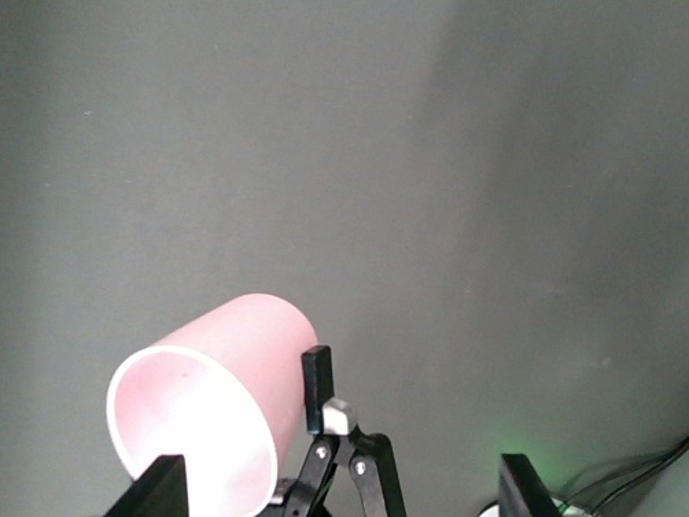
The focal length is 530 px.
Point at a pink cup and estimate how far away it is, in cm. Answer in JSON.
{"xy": [214, 394], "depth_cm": 26.3}
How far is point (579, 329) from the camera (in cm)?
71.7
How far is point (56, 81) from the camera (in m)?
0.555
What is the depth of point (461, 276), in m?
0.674
